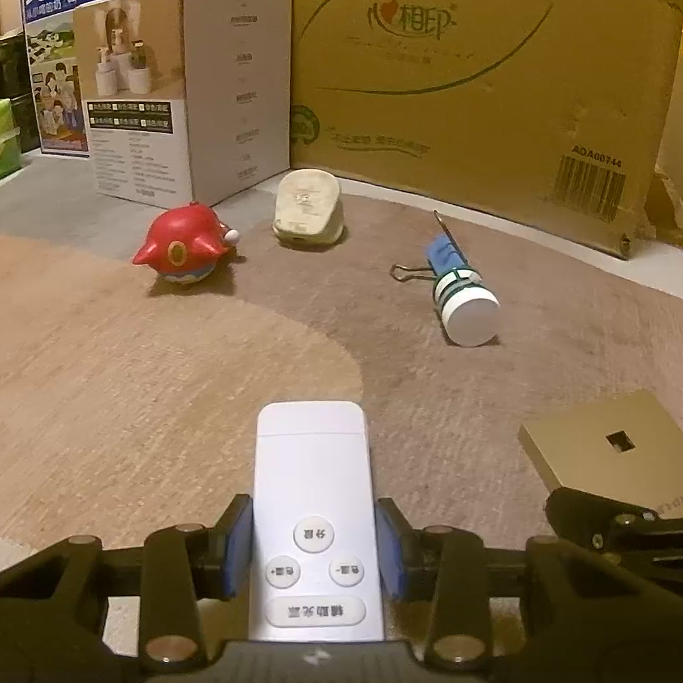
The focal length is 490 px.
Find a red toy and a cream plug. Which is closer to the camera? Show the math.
Red toy: pixel (184, 251), depth ~ 25.2 cm
Cream plug: pixel (305, 208), depth ~ 30.2 cm
Compare the depths: 25.2 < 30.2
Closer: red toy
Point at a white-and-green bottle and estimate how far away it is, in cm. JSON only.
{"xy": [468, 299], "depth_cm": 23.0}
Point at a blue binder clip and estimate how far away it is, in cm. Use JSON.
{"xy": [444, 253], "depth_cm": 28.9}
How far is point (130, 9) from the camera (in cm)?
25.4
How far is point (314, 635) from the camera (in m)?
0.116
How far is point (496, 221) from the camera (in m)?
0.366
